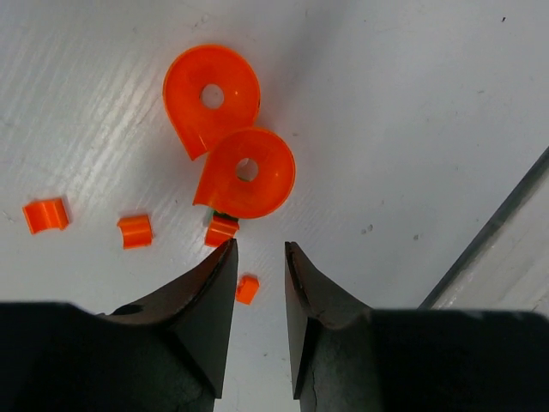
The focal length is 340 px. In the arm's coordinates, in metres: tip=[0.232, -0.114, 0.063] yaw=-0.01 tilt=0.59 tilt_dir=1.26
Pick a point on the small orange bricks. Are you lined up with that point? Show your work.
Small orange bricks: at (221, 230)
Spot straight below the gripper: (250, 222)
Error right in the image ≈ -0.015 m
Error up in the image ≈ -0.009 m
Image right, in the arm's axes = (cos(yaw), sin(yaw)) = (cos(-0.01), sin(-0.01)) = (1.000, -0.010)
Image up, in the arm's axes = (-sin(yaw), cos(yaw)) = (0.010, 1.000)
Move = error right * image right + error up * image up = -0.015 * (1.000, -0.010) + (-0.009) * (0.010, 1.000) = (-0.015, -0.009) m
Goal = tip + move = (0.232, -0.114) + (-0.015, -0.009) = (0.217, -0.123) m
Distance to move = sqrt((-0.015)^2 + (-0.009)^2) = 0.017 m
Lined up (within 0.02 m)? 0.017 < 0.02, so yes
